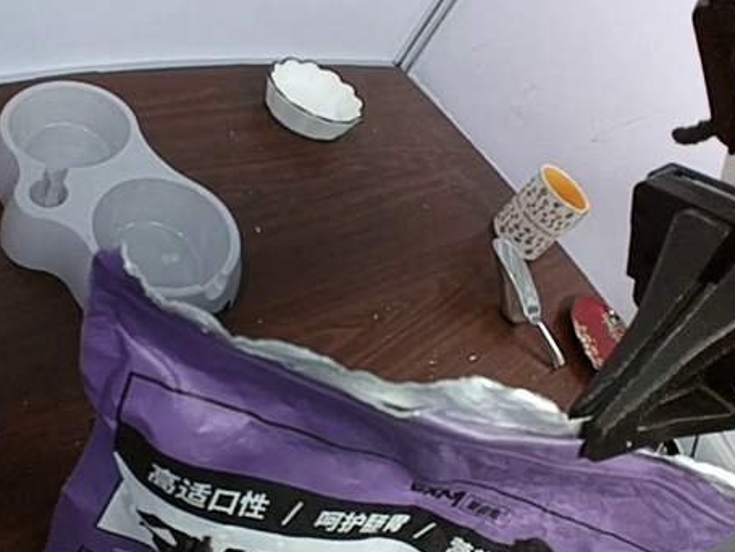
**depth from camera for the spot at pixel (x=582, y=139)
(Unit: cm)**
Approx. 85.3 centimeters.

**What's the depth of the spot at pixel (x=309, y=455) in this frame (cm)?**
Approx. 13.7 centimeters.

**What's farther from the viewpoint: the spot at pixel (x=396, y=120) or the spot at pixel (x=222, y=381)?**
The spot at pixel (x=396, y=120).

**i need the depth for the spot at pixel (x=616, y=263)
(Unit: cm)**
Approx. 86.5 centimeters.

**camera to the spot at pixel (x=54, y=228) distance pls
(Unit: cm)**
Approx. 38.1 centimeters.

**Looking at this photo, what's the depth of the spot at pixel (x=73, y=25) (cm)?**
Approx. 53.2 centimeters.

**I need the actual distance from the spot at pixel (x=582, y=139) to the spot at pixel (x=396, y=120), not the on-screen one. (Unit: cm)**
Approx. 31.7 centimeters.

